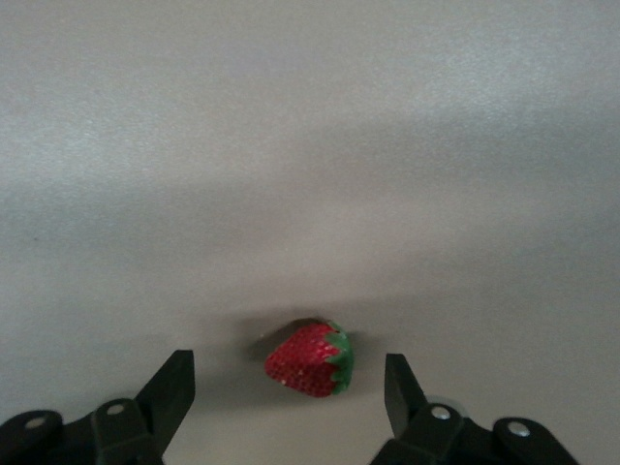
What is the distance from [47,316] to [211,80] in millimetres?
126

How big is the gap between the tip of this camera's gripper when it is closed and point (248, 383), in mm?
24

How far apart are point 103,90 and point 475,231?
162 millimetres

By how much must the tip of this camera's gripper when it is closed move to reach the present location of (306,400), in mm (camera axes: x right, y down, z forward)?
(7, 16, 14)

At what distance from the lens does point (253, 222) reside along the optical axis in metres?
0.158

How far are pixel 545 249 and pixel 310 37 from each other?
13.3 cm

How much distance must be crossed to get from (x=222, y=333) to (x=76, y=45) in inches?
5.12

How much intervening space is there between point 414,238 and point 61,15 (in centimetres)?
16.2

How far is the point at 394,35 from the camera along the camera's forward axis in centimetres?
14.3

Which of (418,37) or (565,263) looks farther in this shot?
(565,263)

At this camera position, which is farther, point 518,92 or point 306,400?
point 306,400

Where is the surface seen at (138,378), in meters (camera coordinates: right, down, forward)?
(-0.082, 0.066, 0.174)

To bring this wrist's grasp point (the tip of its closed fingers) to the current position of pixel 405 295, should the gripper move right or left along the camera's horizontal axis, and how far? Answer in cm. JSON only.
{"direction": "right", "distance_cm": 5.1}

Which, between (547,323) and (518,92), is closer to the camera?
(518,92)

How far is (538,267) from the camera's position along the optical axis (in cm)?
16.5

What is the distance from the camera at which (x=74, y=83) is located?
0.475 feet

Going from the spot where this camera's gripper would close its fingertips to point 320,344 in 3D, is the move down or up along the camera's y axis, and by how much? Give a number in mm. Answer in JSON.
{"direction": "up", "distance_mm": 19}

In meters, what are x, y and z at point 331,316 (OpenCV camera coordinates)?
(0.008, 0.036, 0.169)

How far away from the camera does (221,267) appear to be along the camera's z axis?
0.163 m

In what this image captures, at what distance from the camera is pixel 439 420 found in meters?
0.105

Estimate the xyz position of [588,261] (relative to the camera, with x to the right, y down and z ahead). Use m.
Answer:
(0.122, 0.011, 0.165)

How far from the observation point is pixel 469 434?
105 millimetres

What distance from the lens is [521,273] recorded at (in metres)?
0.166

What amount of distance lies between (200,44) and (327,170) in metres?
0.069

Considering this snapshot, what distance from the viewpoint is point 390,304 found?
16.8 centimetres
